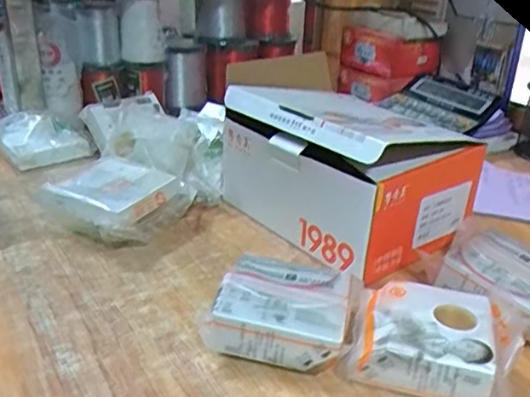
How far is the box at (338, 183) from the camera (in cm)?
54.5
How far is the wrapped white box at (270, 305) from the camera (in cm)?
39.5
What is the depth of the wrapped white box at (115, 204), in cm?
52.5
